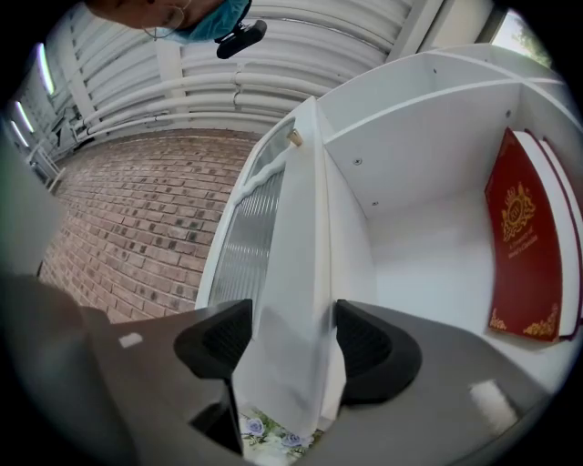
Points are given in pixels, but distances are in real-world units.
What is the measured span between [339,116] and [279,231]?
480 millimetres

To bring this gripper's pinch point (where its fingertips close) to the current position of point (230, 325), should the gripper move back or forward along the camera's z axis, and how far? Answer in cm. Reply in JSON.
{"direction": "back", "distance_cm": 4.1}

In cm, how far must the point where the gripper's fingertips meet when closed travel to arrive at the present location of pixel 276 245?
4.6

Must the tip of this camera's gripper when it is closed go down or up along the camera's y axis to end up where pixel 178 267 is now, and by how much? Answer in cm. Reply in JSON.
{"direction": "down", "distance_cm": 8.9}

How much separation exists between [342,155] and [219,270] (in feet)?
1.00

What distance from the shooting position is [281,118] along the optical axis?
0.90m

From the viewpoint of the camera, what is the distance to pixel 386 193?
25.2 centimetres

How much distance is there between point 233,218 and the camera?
29.6 cm

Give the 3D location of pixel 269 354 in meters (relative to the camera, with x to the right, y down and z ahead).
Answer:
(-0.018, 0.097, 0.089)

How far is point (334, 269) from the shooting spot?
0.11 m

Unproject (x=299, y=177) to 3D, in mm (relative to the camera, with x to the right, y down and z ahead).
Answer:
(8, -58, 136)

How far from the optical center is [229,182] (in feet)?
2.35

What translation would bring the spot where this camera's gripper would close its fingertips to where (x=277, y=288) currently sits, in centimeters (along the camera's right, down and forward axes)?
(-0.5, -0.9, 0.0)

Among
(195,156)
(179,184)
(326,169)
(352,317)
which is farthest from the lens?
(195,156)

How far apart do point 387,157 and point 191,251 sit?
71.4cm

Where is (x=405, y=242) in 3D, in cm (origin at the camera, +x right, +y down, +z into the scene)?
(25.2, 1.9, 25.4)

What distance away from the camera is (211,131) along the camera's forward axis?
926 millimetres

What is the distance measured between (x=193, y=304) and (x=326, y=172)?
623 millimetres

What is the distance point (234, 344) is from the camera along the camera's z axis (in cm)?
6.6

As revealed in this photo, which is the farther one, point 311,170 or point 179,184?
point 179,184

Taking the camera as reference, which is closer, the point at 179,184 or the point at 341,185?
the point at 341,185

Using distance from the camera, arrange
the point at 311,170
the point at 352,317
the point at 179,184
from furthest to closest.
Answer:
1. the point at 179,184
2. the point at 311,170
3. the point at 352,317

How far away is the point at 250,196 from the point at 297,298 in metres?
0.25

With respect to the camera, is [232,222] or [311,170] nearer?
[311,170]

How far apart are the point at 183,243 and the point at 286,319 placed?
25.50 inches

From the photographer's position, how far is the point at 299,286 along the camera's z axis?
99mm

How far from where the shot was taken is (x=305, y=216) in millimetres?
116
